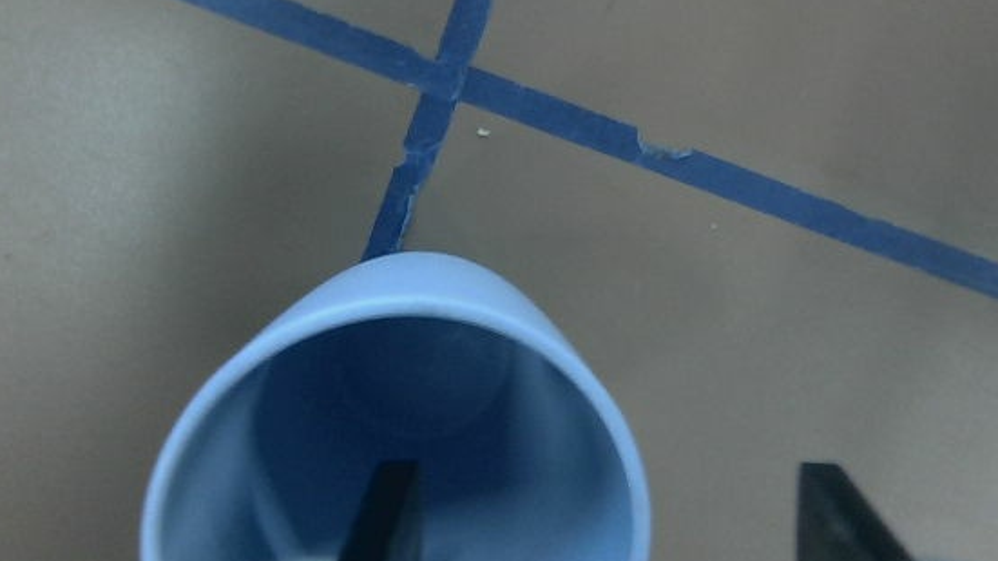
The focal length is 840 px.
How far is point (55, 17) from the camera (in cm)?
21.3
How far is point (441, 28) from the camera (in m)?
0.223
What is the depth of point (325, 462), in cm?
20.1
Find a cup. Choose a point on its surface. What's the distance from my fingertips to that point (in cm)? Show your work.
Where the fingertips would meet: at (604, 501), depth ≈ 16.0 cm
Cup: at (415, 359), depth ≈ 22.9 cm
Forward = object depth - fingertip depth = 22.9 - 16.0 = 6.9 cm
Right of the fingertips ≈ -4.7 cm
Down from the fingertips ≈ -1.4 cm
Straight-line distance = sqrt(forward^2 + right^2 + down^2) = sqrt(6.9^2 + (-4.7)^2 + (-1.4)^2) = 8.5 cm
